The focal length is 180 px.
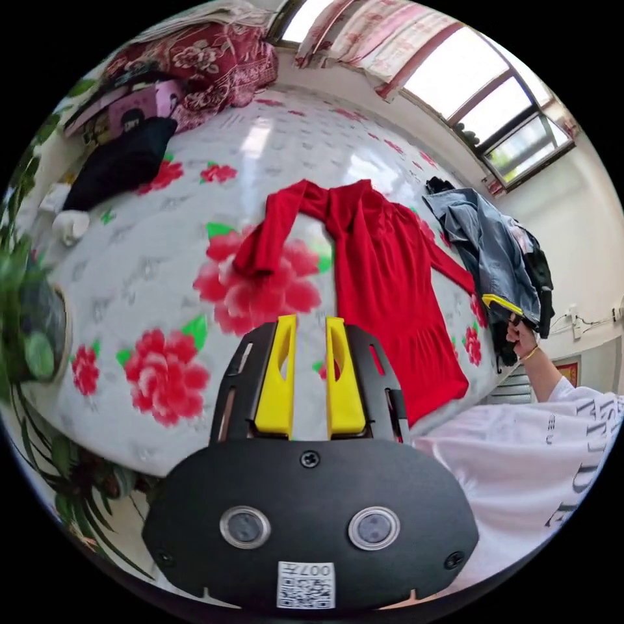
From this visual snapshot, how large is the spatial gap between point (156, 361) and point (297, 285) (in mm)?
248

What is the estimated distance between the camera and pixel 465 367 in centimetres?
42.2

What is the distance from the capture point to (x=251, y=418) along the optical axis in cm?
6.1

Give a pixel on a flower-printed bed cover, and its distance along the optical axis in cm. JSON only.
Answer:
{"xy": [214, 195], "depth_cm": 28.5}

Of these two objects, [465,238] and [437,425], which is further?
[465,238]

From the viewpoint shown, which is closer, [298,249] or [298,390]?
[298,390]

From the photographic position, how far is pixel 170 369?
0.656 ft

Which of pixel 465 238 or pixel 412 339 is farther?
pixel 465 238

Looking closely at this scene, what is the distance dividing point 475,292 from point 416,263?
400mm

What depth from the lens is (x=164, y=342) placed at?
20.6 centimetres

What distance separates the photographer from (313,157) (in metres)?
0.430

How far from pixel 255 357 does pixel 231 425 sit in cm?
3.6

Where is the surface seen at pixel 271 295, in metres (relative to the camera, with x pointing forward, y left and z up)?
(0.279, 0.069, 0.033)

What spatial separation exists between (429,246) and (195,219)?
2.051 ft

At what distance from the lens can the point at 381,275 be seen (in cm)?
36.7

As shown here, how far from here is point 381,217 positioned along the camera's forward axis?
42.4 centimetres

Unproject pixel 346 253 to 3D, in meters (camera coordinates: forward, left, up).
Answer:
(0.347, -0.062, 0.125)

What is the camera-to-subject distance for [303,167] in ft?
1.307

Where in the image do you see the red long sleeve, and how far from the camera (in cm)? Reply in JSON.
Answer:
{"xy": [384, 286], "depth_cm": 36.4}
